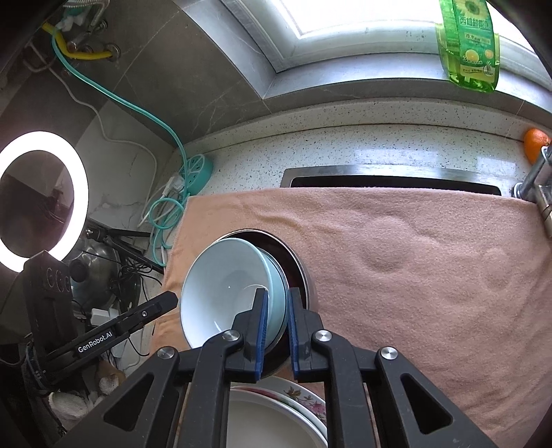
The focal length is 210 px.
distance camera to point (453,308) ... 145 mm.
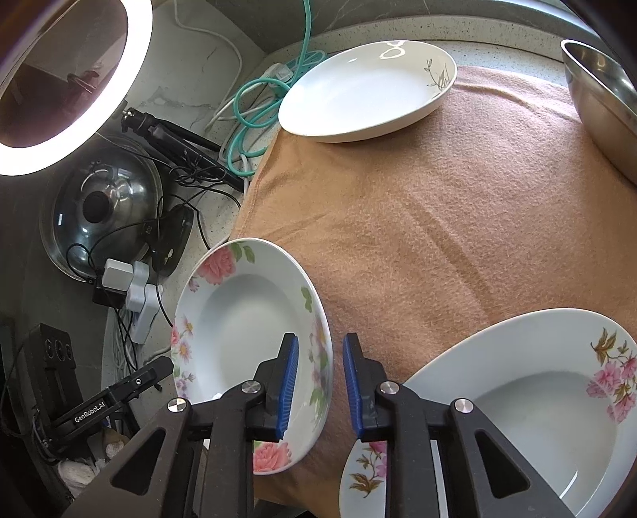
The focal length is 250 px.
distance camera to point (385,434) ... 65 mm.
